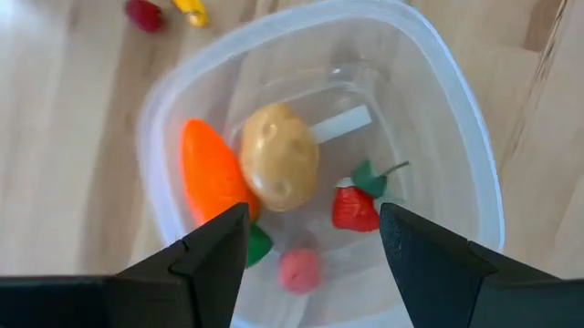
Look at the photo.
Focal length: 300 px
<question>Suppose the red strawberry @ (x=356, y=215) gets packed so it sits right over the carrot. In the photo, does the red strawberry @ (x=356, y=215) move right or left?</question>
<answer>Left.</answer>
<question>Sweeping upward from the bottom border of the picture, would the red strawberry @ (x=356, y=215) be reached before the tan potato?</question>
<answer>Yes.</answer>
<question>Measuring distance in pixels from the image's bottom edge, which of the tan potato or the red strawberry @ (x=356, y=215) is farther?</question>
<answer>The tan potato.</answer>
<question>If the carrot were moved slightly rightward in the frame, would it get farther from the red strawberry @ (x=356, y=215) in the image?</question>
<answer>No.</answer>
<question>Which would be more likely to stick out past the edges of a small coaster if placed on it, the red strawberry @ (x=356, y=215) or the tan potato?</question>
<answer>The tan potato.</answer>
